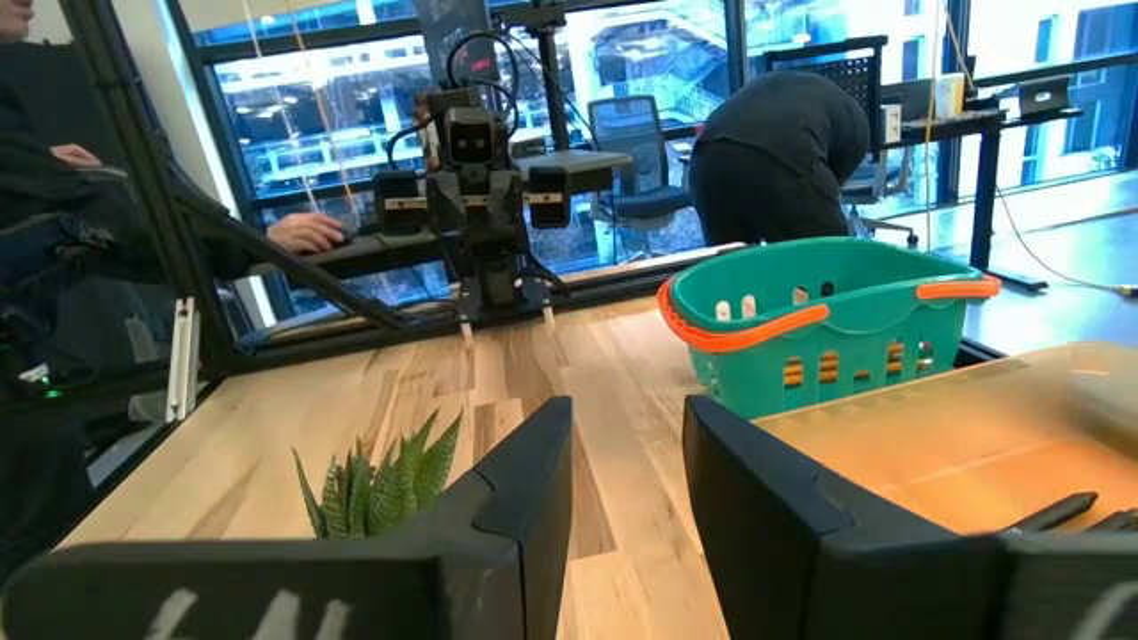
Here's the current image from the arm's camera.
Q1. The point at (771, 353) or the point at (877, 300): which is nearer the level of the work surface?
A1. The point at (771, 353).

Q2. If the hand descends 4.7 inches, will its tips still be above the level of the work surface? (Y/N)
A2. Y.

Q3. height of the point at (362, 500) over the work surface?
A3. Around 4.3 inches.

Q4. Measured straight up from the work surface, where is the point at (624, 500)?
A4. Around 0.0 inches.

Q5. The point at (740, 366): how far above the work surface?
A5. Around 2.7 inches.

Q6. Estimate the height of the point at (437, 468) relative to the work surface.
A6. Around 4.2 inches.

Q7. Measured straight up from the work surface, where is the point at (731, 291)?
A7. Around 2.7 inches.

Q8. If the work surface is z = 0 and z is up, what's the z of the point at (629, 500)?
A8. Around 0.0 inches.

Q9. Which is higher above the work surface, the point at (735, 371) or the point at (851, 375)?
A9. The point at (735, 371).

